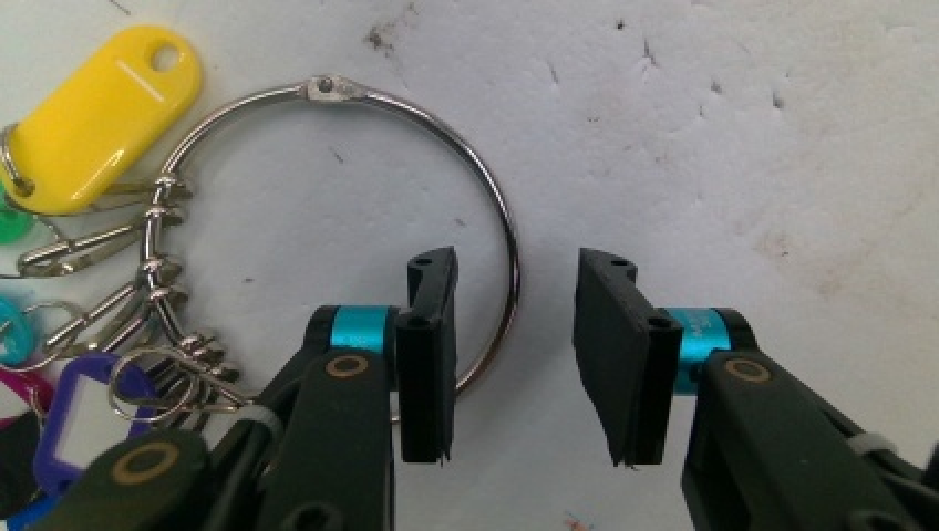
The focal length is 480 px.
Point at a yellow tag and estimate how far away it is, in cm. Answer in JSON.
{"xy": [107, 118], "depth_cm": 10.2}
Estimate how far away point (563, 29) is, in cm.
10.3
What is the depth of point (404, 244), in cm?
11.6
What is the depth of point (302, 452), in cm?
5.3
